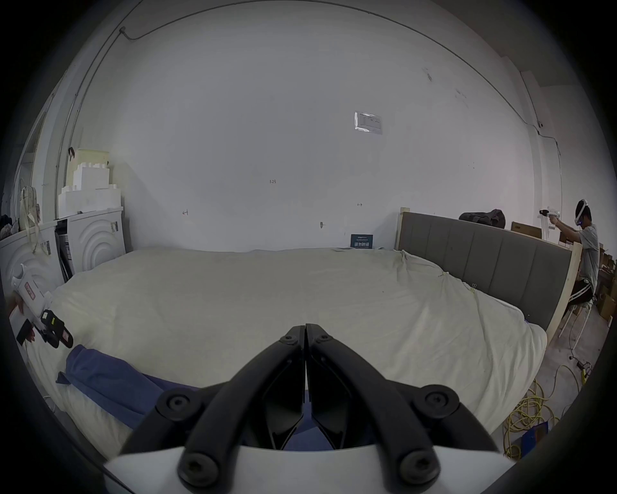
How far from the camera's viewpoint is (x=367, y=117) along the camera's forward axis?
108.2cm

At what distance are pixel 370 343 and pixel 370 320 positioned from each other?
3.73 inches

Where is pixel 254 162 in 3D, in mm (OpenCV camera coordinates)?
(-357, -557, 1083)

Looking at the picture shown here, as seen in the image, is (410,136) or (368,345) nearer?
(368,345)

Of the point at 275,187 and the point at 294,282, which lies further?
the point at 275,187

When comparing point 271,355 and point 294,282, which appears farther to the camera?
point 294,282

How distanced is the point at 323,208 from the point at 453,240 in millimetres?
820

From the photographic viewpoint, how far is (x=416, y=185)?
49.21 inches

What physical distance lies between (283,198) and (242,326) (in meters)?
0.899

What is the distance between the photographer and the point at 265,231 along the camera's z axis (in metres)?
1.198

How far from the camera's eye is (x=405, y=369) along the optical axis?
0.303 meters

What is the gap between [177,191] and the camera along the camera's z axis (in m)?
1.050

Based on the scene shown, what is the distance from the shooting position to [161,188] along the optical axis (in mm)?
1021

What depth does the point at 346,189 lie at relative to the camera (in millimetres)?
1198

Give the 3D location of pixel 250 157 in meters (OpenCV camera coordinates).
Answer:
(-0.381, -0.593, 1.072)

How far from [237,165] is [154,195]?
2.352ft

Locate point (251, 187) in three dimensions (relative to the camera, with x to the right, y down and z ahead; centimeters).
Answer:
(-37.3, -39.1, 112.1)

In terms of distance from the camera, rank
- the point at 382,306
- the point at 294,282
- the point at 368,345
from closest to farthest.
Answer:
the point at 368,345, the point at 382,306, the point at 294,282

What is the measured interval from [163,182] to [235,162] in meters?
0.596

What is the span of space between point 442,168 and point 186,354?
1972 mm

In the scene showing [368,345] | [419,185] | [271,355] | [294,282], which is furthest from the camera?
[419,185]

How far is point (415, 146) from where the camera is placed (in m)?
1.169

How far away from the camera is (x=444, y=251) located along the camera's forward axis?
2.513 ft
